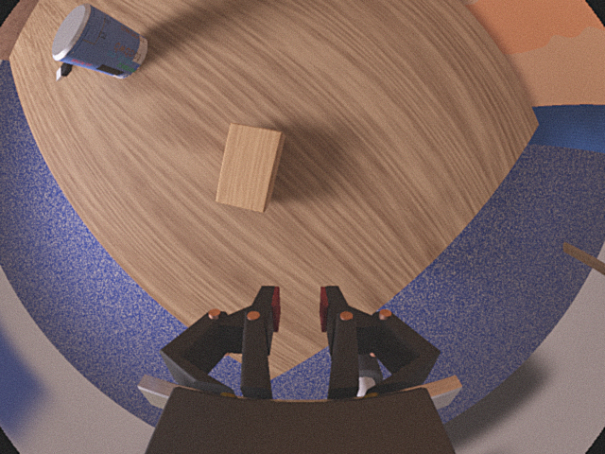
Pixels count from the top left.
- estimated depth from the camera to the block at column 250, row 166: 19 centimeters
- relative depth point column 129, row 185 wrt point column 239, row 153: 5 centimeters
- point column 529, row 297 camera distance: 133 centimeters
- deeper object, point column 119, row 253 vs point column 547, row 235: point column 547, row 235
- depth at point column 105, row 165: 22 centimeters
